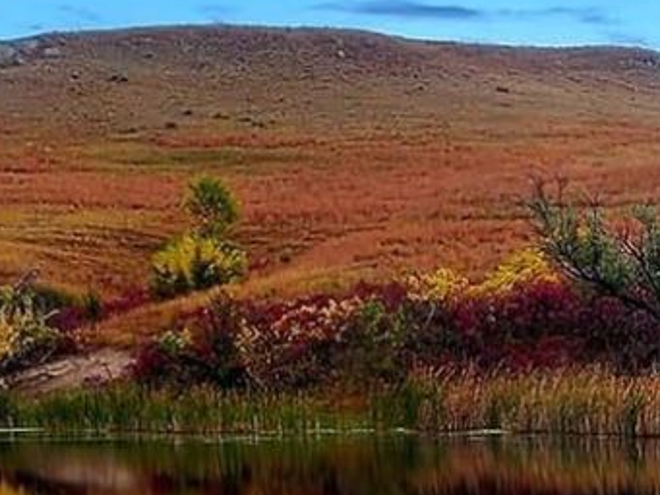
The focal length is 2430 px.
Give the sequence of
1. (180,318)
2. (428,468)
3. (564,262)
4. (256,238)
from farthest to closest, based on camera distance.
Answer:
(256,238) → (180,318) → (564,262) → (428,468)

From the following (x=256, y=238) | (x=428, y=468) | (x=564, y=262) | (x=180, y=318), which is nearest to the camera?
(x=428, y=468)

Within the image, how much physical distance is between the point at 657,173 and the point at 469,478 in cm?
5368

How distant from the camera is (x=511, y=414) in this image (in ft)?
102

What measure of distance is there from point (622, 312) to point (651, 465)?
29.4ft

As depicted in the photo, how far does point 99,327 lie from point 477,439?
1473cm

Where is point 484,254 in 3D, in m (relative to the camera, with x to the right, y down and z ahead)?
(3.21, 0.14, 50.06)

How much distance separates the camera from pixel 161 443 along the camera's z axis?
3364cm

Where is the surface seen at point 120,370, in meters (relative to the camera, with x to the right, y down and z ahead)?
(-3.28, 1.96, 39.57)

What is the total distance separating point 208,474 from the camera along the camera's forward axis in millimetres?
27874

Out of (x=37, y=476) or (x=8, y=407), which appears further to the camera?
(x=8, y=407)

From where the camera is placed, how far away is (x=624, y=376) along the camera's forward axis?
31581 mm

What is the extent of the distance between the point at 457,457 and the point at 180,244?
1006 inches

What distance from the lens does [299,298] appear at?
42.7 metres

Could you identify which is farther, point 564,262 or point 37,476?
point 564,262

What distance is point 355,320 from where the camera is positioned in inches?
1455

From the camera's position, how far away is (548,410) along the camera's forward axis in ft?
100

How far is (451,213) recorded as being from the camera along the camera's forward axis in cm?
6479

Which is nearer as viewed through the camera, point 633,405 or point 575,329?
point 633,405

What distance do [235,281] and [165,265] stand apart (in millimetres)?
1994

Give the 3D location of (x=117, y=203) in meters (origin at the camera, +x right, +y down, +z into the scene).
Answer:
(-6.05, -1.26, 71.76)

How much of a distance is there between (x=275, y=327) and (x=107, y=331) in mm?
6643

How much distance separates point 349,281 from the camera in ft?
148
